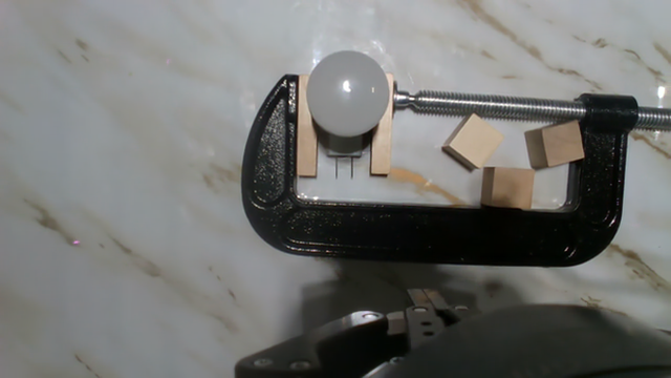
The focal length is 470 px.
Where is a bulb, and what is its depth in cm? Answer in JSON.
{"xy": [348, 85], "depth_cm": 27.0}
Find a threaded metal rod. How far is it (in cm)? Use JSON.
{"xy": [430, 103], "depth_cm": 36.3}
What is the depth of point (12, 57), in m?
0.375
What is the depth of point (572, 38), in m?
0.376
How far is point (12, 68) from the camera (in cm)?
37.5
